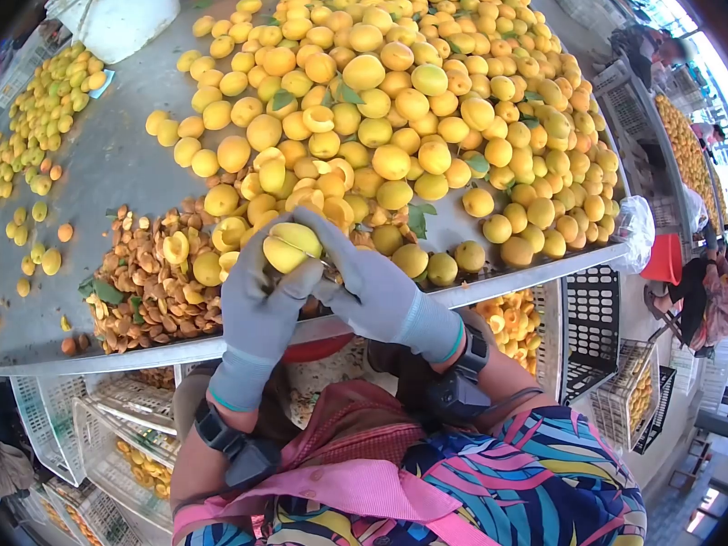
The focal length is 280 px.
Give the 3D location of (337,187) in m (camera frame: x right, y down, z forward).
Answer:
(-0.034, -0.110, 0.350)

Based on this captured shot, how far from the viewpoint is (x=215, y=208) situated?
0.33m

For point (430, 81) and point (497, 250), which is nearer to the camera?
point (430, 81)

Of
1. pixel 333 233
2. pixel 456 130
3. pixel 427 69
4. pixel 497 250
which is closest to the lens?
pixel 333 233

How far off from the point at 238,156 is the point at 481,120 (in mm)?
340

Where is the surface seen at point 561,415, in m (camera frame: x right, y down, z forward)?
(0.209, 0.147, 0.213)

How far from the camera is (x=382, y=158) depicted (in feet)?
1.11

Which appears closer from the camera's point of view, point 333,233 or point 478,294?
point 333,233

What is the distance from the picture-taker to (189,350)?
28.9cm

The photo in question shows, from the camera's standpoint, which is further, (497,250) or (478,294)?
(497,250)

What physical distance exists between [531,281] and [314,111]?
38.7cm

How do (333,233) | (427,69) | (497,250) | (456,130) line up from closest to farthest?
(333,233)
(427,69)
(456,130)
(497,250)

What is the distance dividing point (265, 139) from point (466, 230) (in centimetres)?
32.7

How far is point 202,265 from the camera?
316mm

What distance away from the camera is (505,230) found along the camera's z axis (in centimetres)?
37.8

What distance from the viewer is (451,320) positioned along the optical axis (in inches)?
9.88

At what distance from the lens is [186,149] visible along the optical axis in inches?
12.20

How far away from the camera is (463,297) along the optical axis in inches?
13.63

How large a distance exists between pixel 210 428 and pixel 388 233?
0.31 m

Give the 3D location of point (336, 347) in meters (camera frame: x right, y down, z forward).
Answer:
(-0.055, 0.149, 0.553)

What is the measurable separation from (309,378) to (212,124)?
0.68 meters

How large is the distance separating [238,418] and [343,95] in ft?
1.30

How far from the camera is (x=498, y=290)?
352mm
